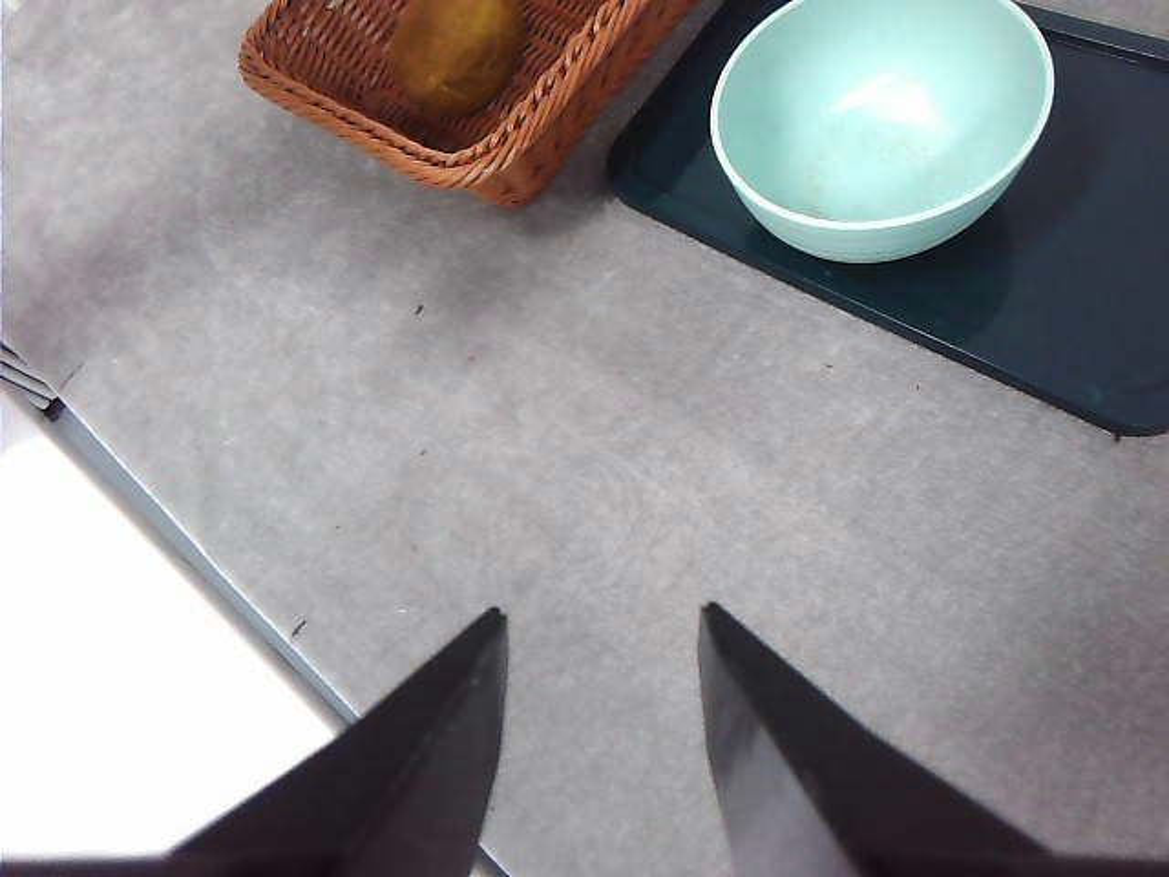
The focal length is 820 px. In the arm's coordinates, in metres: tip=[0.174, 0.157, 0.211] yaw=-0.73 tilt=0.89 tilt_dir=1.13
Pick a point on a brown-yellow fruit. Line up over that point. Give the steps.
Brown-yellow fruit: pixel (457, 46)
Going straight down, the gripper lands at: (776, 759)
Error right in the picture ≈ -0.114 m
Error up in the picture ≈ 0.316 m
Picture right, in the arm's axes = (cos(yaw), sin(yaw)) = (cos(-0.73), sin(-0.73)) = (0.745, -0.667)
Picture up, in the arm's axes = (-sin(yaw), cos(yaw)) = (0.667, 0.745)
Move = error right · picture right + error up · picture up = -0.114 · (0.745, -0.667) + 0.316 · (0.667, 0.745) = (0.126, 0.311) m
Target = tip + move = (0.174, 0.157) + (0.126, 0.311) = (0.300, 0.468) m
Distance to move = √(0.126² + 0.311²) = 0.336 m
Lined up to begin with (within 0.02 m)? 0.336 ≥ 0.02, so no
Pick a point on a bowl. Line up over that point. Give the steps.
Bowl: pixel (883, 119)
Going straight down, the gripper lands at: (776, 759)
Error right in the picture ≈ 0.072 m
Error up in the picture ≈ 0.258 m
Picture right, in the arm's axes = (cos(yaw), sin(yaw)) = (cos(-0.73), sin(-0.73)) = (0.745, -0.667)
Picture up, in the arm's axes = (-sin(yaw), cos(yaw)) = (0.667, 0.745)
Move = error right · picture right + error up · picture up = 0.072 · (0.745, -0.667) + 0.258 · (0.667, 0.745) = (0.226, 0.144) m
Target = tip + move = (0.174, 0.157) + (0.226, 0.144) = (0.400, 0.301) m
Distance to move = √(0.226² + 0.144²) = 0.268 m
Lined up to begin with (within 0.02 m)? 0.268 ≥ 0.02, so no
